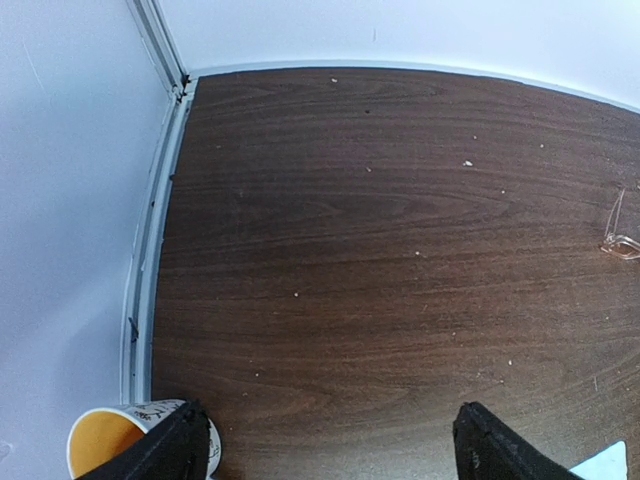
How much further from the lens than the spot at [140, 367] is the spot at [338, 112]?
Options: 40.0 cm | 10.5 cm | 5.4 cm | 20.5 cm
10.5 cm
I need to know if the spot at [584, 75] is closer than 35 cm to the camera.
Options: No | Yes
No
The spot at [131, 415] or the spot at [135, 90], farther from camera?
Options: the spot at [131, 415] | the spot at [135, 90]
the spot at [135, 90]
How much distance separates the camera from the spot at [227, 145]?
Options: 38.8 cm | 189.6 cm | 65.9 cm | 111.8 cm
38.8 cm
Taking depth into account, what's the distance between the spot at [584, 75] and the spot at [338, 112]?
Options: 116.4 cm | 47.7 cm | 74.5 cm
47.7 cm
